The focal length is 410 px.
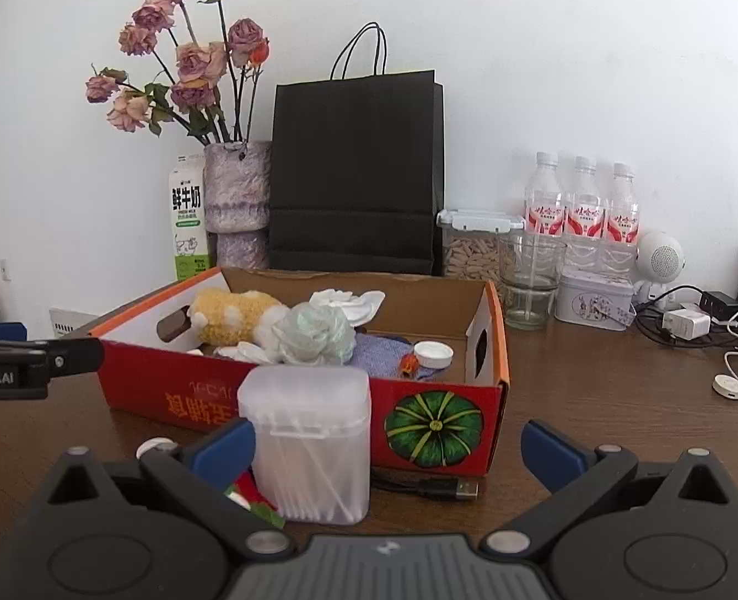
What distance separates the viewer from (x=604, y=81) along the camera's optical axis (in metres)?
0.507

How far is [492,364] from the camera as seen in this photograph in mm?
262

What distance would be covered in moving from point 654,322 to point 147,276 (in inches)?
40.52

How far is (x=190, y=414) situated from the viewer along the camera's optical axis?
281mm

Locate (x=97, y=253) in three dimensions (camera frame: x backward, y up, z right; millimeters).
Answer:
(-928, 135, -735)

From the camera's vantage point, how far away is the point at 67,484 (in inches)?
2.44

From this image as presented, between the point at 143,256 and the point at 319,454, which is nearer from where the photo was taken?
the point at 319,454

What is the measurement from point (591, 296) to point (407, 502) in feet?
1.302

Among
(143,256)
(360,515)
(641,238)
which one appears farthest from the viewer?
(143,256)

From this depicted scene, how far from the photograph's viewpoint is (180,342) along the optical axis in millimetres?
395

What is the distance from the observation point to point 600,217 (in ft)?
1.748

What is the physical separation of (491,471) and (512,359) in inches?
7.16

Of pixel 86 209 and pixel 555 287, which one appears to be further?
pixel 86 209

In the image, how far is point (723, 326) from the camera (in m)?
0.446

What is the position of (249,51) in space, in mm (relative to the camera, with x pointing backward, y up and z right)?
(-489, 354, -172)

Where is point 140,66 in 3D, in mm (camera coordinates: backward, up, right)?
(-737, 553, -540)

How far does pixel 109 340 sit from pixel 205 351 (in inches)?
5.84

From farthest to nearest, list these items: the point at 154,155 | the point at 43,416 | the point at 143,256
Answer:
the point at 143,256
the point at 154,155
the point at 43,416

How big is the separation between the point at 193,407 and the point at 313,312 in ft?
0.389

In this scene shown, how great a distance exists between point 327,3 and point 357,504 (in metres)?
0.758

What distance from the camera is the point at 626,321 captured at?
46.7 cm

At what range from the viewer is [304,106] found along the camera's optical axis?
56.3 centimetres

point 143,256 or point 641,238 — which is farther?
point 143,256
